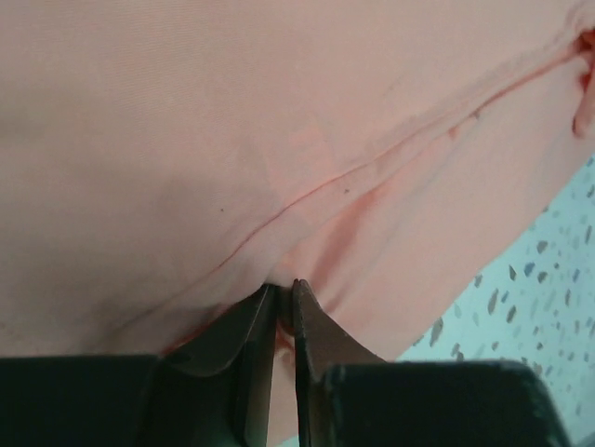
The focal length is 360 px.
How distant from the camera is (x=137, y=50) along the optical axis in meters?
0.108

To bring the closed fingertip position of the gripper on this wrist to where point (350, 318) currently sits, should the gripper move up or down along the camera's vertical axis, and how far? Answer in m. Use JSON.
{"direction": "down", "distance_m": 0.022}

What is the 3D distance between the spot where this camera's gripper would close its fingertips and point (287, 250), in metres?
0.015

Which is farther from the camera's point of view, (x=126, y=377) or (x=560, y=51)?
(x=560, y=51)

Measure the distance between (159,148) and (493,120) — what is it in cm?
20.3

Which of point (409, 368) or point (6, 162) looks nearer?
point (409, 368)

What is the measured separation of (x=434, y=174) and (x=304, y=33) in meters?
0.106

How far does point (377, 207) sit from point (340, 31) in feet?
0.261

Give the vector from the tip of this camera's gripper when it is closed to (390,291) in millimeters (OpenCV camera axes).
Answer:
(55, 11, 48)

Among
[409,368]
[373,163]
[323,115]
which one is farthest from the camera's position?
[373,163]

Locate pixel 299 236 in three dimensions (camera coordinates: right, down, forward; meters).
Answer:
(-0.002, 0.004, 0.152)

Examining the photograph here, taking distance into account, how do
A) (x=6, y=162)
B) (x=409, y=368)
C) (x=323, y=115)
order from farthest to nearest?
(x=323, y=115) → (x=6, y=162) → (x=409, y=368)

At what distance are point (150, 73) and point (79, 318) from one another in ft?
0.263

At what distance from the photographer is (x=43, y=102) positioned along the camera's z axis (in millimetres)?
97

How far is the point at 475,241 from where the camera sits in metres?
0.243

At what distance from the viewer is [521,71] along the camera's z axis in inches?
9.13

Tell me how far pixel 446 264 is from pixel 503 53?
133 mm

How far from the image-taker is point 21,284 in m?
0.103

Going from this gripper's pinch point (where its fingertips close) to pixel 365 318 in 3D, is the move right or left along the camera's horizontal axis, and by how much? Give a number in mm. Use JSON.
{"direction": "right", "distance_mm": 41}

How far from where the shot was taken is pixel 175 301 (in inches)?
5.09

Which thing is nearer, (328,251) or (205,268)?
(205,268)

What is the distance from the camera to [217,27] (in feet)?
0.389

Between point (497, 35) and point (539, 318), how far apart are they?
0.851ft

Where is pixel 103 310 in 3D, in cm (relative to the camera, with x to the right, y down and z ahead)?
(-6.6, 2.8, 11.8)

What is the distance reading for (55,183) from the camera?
0.336 ft

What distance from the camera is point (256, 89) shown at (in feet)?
0.431

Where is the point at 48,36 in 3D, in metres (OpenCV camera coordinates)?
(-0.067, -0.050, 0.094)
